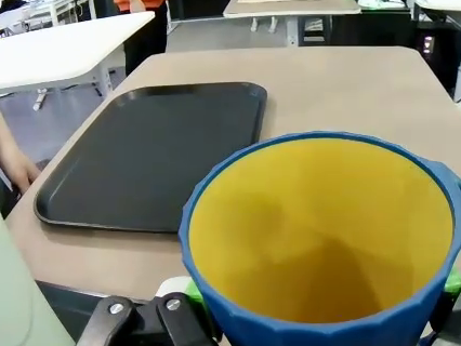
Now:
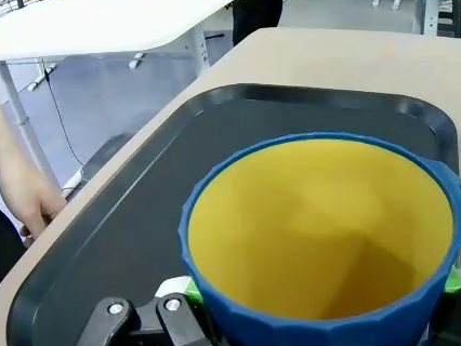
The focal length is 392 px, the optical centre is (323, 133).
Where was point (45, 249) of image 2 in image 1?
[45, 179]
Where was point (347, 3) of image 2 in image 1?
[225, 31]
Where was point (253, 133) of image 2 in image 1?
[155, 110]
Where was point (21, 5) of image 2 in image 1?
out of view
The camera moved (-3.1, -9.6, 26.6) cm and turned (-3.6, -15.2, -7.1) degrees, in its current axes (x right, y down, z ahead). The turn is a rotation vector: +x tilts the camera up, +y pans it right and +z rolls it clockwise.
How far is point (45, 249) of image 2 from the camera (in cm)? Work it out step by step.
In image 1: (45, 179)
Lens distortion: too large to triangulate
Estimated depth: about 23.8 cm
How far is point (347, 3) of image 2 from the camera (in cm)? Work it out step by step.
In image 1: (225, 31)
Lens distortion: too large to triangulate
Estimated depth: about 367.9 cm
